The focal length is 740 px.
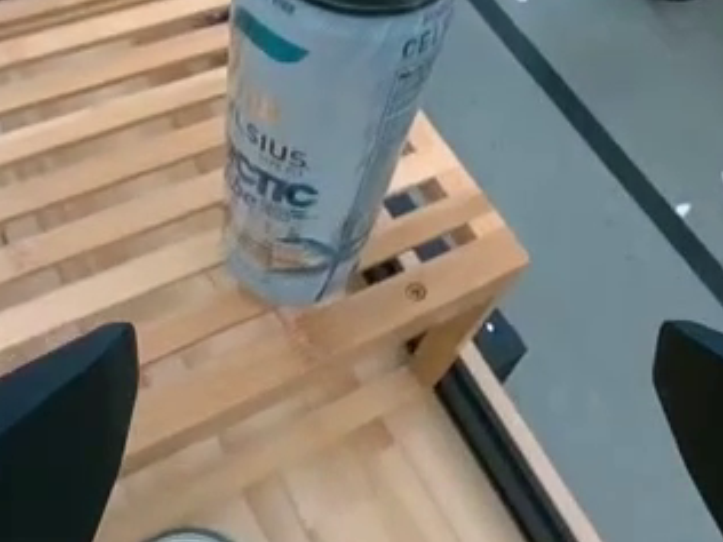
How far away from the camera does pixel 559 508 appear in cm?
42.9

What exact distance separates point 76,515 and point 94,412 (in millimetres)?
12

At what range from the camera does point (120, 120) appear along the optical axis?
0.321 meters

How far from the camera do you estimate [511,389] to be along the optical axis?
1.398 metres

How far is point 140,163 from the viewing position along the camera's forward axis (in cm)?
31.2

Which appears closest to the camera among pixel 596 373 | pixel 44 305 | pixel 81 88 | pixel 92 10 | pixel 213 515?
pixel 44 305

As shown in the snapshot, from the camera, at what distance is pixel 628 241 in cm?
161.3

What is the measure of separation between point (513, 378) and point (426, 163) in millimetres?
1125

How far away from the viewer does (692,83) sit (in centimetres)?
189.3

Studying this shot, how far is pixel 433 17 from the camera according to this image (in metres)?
0.172

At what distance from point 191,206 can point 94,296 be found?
0.055m

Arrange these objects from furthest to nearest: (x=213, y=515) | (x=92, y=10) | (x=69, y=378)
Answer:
(x=213, y=515) → (x=92, y=10) → (x=69, y=378)

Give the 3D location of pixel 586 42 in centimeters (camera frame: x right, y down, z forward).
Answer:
(58.2, -59.3, 189.9)

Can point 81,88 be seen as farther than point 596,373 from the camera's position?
No

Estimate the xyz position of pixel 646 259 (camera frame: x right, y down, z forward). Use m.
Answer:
(0.605, -0.026, 1.599)

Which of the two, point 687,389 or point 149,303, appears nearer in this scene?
point 687,389

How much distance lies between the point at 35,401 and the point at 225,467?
1.181 feet

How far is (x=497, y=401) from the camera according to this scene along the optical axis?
18.02 inches

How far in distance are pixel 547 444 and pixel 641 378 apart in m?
0.253

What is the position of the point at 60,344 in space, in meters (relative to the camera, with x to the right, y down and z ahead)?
(-0.113, 0.027, 0.275)

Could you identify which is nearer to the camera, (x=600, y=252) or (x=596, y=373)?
(x=596, y=373)

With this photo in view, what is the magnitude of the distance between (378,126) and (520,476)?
11.80 inches

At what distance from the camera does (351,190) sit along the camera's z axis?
0.730ft
